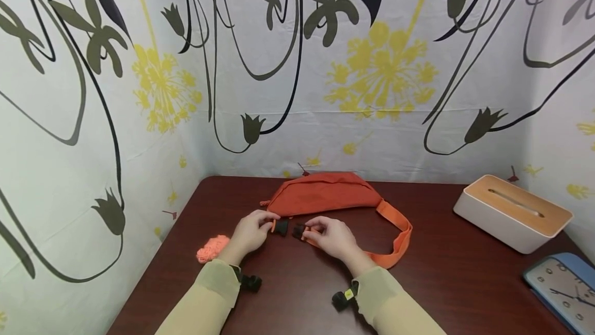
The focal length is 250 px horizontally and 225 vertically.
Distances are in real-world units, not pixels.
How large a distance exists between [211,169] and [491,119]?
0.815 metres

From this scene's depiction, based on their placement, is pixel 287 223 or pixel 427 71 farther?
pixel 287 223

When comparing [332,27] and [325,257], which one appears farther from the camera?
[325,257]

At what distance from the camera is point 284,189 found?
2.362 ft

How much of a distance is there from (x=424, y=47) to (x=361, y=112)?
0.195 meters

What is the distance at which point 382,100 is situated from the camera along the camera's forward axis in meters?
0.613

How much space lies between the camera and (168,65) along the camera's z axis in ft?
2.017

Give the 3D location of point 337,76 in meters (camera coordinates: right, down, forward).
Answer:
(0.094, -0.238, 0.582)

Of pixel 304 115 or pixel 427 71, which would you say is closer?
pixel 427 71

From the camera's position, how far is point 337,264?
585 mm

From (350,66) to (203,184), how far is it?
0.586 meters

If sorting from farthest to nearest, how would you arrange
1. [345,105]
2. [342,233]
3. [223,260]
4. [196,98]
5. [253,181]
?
[253,181], [196,98], [345,105], [342,233], [223,260]

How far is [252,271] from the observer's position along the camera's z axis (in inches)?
22.30

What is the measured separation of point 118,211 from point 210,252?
0.219 metres

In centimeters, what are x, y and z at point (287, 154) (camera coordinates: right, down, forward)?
(-3.2, -4.3, 75.8)

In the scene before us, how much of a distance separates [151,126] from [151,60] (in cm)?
17.5

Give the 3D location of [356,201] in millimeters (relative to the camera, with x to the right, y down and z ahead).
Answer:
(162, 105, 696)

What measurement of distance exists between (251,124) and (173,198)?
0.315 metres

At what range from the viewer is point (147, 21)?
54.2cm

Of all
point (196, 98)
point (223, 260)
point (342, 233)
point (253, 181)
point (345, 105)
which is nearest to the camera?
point (223, 260)

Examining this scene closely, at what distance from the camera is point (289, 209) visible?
0.676 meters

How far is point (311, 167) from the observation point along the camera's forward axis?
31.01 inches

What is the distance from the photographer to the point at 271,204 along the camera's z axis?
689mm
